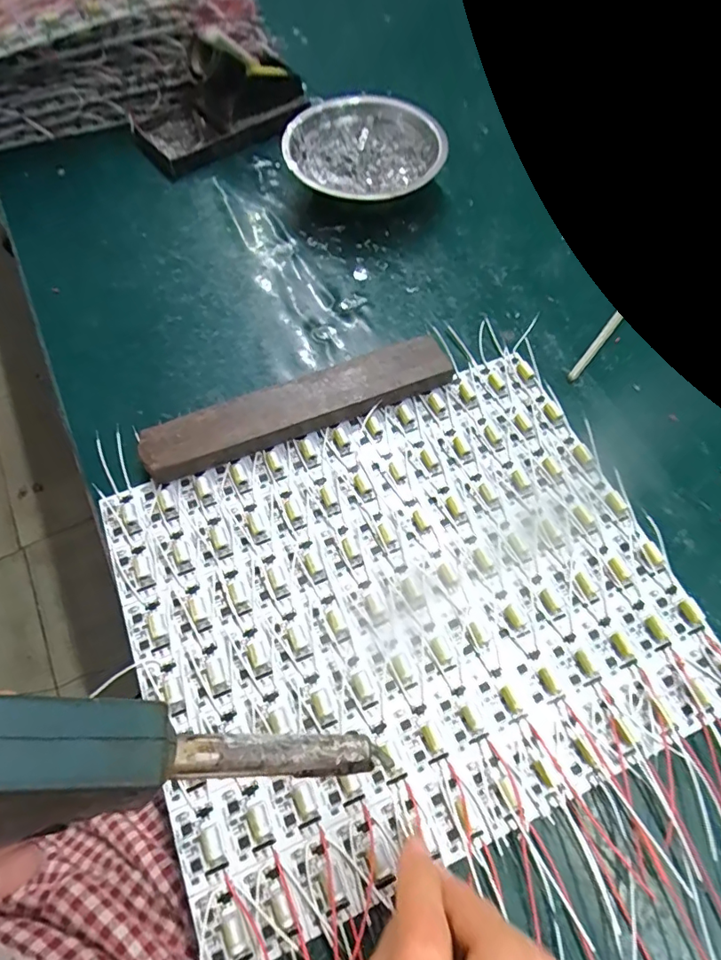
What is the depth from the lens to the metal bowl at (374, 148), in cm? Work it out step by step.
Edges: (281, 148), (449, 148)
True span across the view ~ 13.4 cm
Span in the image = 449 - 281 = 168 px
Focal length ~ 520 px
Distance = focal length * true span / span in the image = 520 * 13.4 / 168 = 41.5 cm
